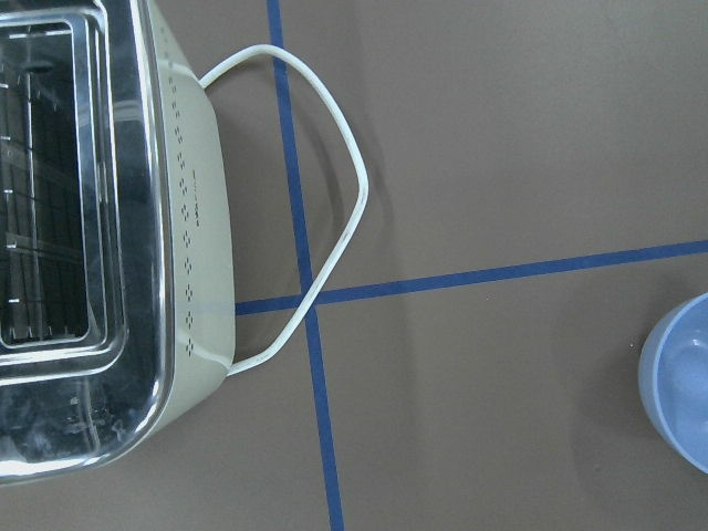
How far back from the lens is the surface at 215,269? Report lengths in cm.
about 31.6 centimetres
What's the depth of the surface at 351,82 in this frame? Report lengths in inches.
about 16.2 inches
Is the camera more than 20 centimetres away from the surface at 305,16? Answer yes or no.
yes
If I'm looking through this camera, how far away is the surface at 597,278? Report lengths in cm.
about 41.0 centimetres
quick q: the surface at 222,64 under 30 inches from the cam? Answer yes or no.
yes
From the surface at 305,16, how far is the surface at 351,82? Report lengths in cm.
about 6.6 centimetres
